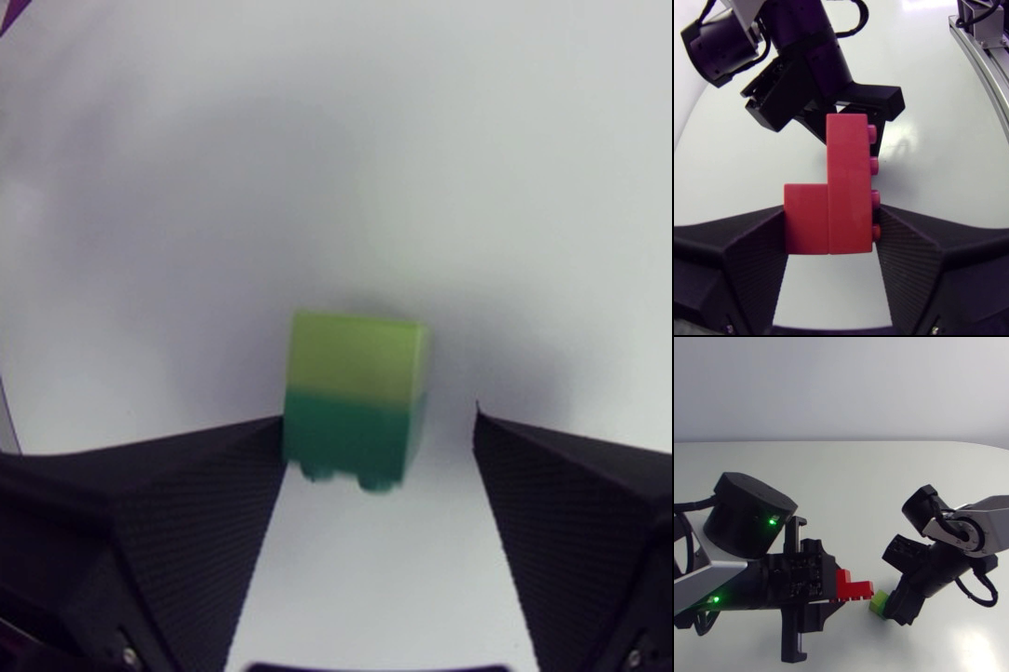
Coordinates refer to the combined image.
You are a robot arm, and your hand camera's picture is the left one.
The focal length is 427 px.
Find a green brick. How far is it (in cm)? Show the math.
Pixel: (354, 396)
Edge pixels: (343, 473), (362, 316)
Apparent size = √((362 − 343)² + (473 − 316)²) = 158 px
Actual size ≈ 4.0 cm
Distance from the camera = focal length × actual size ÷ apparent size = 427 × 4.0 ÷ 158 = 10.8 cm
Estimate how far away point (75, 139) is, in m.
0.184
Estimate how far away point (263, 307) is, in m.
0.144
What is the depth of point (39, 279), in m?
0.174
